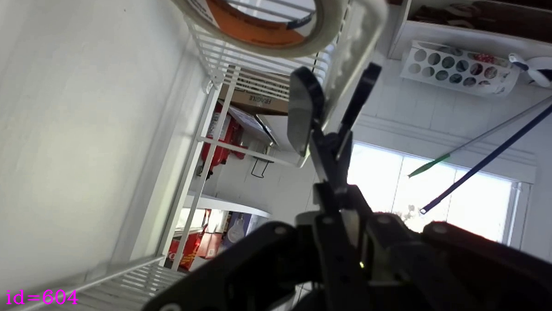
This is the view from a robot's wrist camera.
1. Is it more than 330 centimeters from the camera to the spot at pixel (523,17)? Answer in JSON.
{"answer": false}
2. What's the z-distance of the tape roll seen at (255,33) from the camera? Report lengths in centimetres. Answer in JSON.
{"answer_cm": 19.9}
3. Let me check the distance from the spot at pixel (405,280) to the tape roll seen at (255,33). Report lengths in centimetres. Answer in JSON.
{"answer_cm": 15.8}
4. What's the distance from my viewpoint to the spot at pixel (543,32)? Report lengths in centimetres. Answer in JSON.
{"answer_cm": 134.4}
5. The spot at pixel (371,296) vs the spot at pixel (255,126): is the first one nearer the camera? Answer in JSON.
{"answer": true}
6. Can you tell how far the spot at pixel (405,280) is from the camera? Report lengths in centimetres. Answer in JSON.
{"answer_cm": 9.0}
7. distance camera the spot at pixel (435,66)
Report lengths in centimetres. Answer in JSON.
{"answer_cm": 139.5}
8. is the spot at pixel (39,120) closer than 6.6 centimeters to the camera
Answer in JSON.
{"answer": false}
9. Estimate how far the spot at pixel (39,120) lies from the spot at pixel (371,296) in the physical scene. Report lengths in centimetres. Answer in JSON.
{"answer_cm": 16.0}
